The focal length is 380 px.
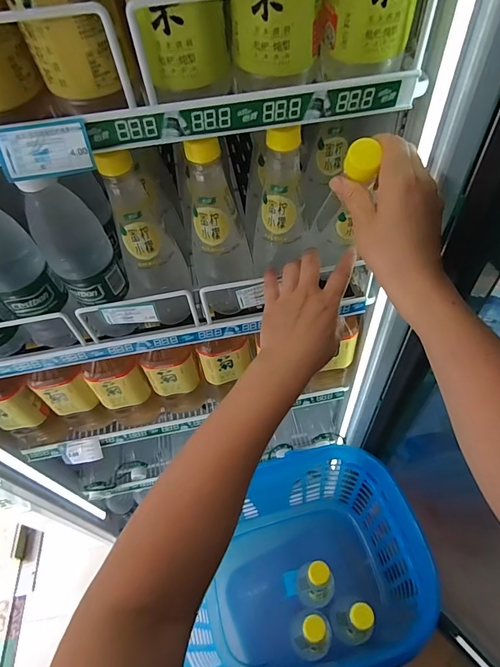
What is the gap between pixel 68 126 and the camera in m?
0.28

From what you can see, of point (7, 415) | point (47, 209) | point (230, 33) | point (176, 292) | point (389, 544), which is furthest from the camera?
point (389, 544)

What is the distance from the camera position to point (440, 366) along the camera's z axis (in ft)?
0.98

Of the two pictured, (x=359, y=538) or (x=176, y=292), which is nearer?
(x=176, y=292)

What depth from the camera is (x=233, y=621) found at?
2.331 ft

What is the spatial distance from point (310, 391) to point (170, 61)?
0.55 metres

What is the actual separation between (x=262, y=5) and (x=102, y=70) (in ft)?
0.39

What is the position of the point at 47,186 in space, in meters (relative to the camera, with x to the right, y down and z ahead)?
(-0.178, -0.129, 0.344)

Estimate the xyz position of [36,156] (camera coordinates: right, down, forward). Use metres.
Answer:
(-0.155, -0.129, 0.286)

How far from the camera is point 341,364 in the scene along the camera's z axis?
0.63 m

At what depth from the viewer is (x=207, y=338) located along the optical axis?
49.5 cm

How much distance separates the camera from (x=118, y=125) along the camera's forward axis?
0.961 feet

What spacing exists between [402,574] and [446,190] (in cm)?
61.2

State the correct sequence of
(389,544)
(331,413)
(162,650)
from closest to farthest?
(162,650)
(389,544)
(331,413)

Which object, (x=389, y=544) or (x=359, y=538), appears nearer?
(x=389, y=544)

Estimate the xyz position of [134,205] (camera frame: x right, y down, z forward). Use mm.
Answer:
(-109, -121, 368)

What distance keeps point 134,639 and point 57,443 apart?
51.4 centimetres

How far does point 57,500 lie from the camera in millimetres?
748

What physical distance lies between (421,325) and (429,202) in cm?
9.6

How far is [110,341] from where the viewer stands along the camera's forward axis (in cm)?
48.9

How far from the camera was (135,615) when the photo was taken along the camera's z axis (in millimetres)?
232

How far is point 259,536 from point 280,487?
0.404 ft

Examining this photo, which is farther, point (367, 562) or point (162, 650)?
point (367, 562)
